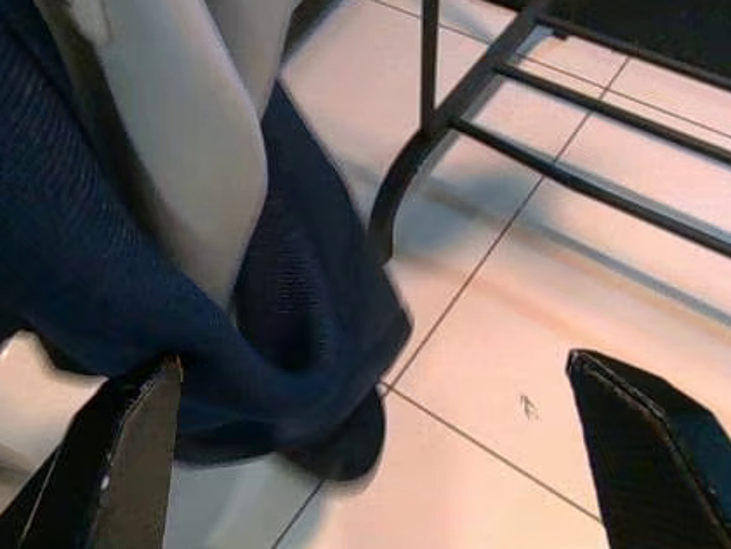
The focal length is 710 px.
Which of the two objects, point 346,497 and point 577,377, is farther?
point 346,497

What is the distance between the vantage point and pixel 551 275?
82.8 centimetres

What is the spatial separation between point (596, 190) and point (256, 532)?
0.53 m

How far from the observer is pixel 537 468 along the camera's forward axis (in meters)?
0.73

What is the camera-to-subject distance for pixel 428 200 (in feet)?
2.90

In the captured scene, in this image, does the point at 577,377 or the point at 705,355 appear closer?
the point at 577,377

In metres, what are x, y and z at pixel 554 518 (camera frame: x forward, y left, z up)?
(0.707, -0.189, -0.245)

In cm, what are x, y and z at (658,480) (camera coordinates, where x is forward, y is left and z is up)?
(8.6, -3.5, -2.5)

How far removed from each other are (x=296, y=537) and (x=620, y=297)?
44.7cm

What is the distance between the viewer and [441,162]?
35.73 inches

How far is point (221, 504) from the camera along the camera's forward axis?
2.386ft

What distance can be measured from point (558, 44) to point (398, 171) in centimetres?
34.8

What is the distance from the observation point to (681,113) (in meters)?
0.90

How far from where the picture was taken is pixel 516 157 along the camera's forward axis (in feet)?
2.81

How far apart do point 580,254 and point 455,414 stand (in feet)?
0.81

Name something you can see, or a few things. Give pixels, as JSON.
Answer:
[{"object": "navy fabric", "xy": [25, 214]}]

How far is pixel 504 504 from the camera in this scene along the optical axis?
2.350ft
